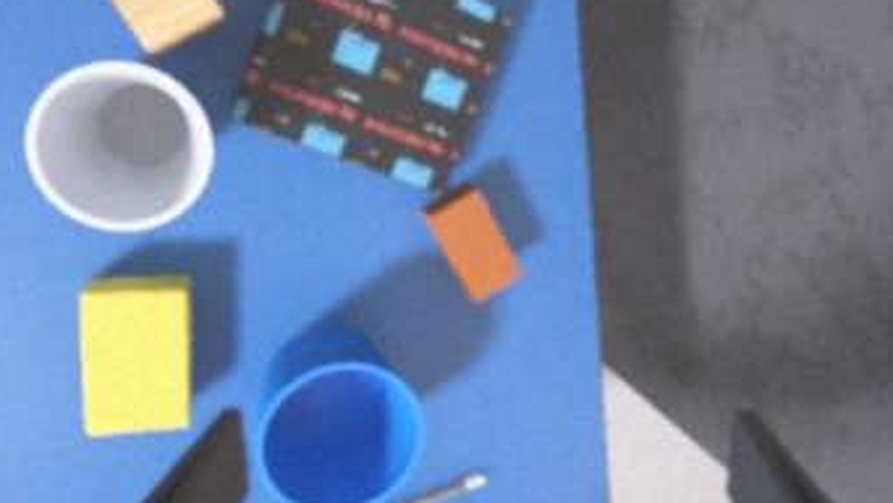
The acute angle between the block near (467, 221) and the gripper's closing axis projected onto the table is 62°.
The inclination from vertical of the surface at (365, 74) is 90°.
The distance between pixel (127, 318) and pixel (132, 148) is 10 cm.
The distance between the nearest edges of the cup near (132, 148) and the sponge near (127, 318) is 6 cm.
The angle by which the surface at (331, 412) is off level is 0°.
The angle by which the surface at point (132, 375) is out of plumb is 90°.
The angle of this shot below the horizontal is 68°.
